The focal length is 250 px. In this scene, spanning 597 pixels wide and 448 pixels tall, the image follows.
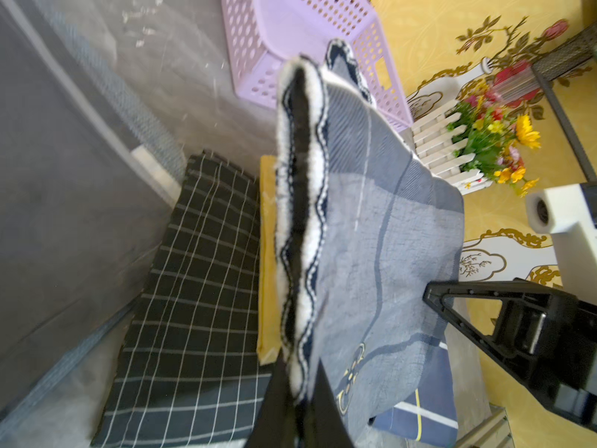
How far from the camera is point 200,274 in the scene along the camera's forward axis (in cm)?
20.1

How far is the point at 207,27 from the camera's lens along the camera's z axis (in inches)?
11.82

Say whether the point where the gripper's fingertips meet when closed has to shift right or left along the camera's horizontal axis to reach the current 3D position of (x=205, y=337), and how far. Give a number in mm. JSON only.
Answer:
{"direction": "left", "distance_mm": 71}

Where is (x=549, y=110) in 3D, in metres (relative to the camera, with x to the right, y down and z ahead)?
(0.636, -0.269, 0.636)

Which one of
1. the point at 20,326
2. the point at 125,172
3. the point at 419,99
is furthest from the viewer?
the point at 419,99

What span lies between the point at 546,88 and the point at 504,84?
0.424ft

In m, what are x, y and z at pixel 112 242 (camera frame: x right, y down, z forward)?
(-0.129, 0.012, 0.171)

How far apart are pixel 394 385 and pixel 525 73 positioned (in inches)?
33.32

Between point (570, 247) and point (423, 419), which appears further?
point (423, 419)

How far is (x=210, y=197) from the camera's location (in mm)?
215

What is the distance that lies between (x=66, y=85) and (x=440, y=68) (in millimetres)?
771

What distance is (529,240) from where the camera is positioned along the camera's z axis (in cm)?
62.1

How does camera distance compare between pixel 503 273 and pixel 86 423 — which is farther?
pixel 503 273

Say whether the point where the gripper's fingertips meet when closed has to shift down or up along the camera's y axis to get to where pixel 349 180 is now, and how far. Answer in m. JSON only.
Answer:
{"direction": "up", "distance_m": 0.063}

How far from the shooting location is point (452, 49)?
0.601 m

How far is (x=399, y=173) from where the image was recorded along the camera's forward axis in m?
0.128

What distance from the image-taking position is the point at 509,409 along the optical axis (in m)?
0.596

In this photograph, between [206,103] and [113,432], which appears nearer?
[113,432]

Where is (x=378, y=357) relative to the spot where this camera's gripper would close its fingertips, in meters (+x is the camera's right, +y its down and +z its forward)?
(0.061, 0.045, 0.093)

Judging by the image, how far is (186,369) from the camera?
7.15 inches

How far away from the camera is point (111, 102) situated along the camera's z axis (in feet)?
0.601

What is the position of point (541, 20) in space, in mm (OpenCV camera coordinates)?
(539, -423, 551)

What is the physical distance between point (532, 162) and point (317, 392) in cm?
85.0

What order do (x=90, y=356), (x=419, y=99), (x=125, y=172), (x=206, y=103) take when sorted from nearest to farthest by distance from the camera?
(x=90, y=356)
(x=125, y=172)
(x=206, y=103)
(x=419, y=99)

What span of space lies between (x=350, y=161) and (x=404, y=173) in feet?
0.187

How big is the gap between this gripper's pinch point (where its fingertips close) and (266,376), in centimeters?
15.3

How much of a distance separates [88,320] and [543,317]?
303mm
